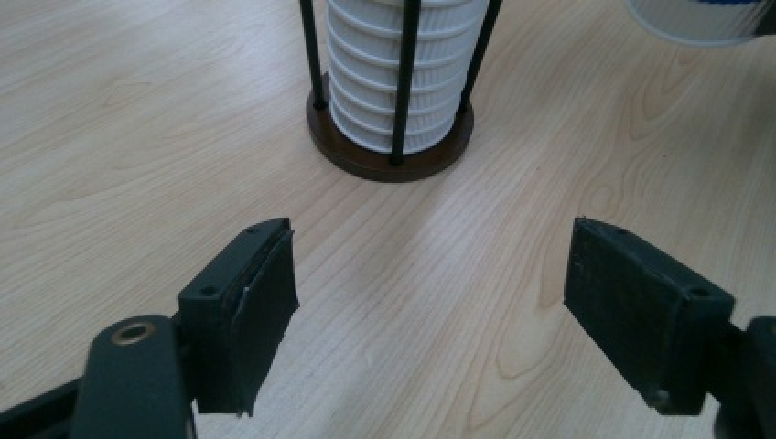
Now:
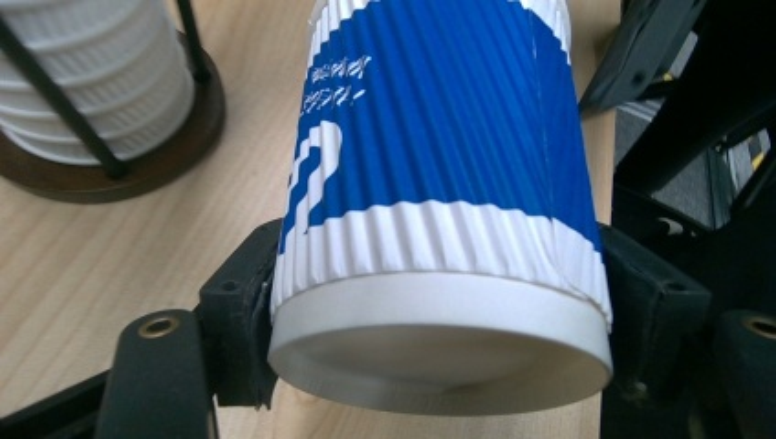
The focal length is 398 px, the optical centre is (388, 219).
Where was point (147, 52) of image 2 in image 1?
[455, 80]
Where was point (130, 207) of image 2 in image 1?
[393, 189]
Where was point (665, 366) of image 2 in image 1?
on the gripper
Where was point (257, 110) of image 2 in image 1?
[492, 141]
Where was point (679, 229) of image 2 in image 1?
out of view
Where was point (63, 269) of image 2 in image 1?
[345, 219]
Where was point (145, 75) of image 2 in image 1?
[446, 96]
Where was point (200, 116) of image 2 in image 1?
[456, 135]
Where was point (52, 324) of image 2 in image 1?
[333, 254]
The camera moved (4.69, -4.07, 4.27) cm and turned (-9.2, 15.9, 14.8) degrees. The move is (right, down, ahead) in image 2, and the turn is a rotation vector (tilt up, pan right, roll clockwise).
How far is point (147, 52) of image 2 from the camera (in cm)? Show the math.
In image 1: (455, 80)
Lens distortion: small
Without the rotation = (455, 80) rotated by (9.2, -15.9, -14.8) degrees = (296, 4)
Disparity in x = 296 − 147 = 149 px
Pixels from centre = 296 − 388 = -92 px
Depth = (focal length × move right − pixels from centre × move ahead) ÷ disparity = (398 × 4.69 − (-92) × 4.27) ÷ 149 = (1866.62 − (-392.84)) ÷ 149 = 2259.46 ÷ 149 = 15.2 cm
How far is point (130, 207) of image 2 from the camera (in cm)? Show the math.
In image 1: (393, 189)
Lens distortion: small
Without the rotation = (393, 189) rotated by (9.2, -15.9, -14.8) degrees = (263, 136)
Disparity in x = 263 − 130 = 133 px
Pixels from centre = 263 − 388 = -125 px
Depth = (focal length × move right − pixels from centre × move ahead) ÷ disparity = (398 × 4.69 − (-125) × 4.27) ÷ 133 = (1866.62 − (-533.75)) ÷ 133 = 2400.37 ÷ 133 = 18.0 cm
